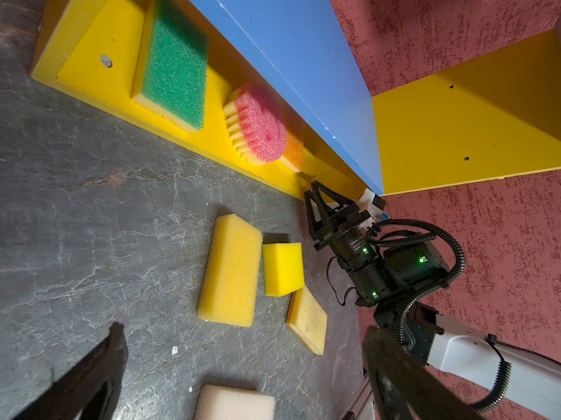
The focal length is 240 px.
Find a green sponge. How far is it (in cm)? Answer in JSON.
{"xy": [170, 84], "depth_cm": 23.4}
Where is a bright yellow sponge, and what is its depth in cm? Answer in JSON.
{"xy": [230, 284], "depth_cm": 27.1}
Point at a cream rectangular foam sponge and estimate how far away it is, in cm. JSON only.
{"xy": [222, 402], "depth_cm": 24.1}
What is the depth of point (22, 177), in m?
0.164
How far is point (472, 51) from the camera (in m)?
0.560
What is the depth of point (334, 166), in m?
0.534
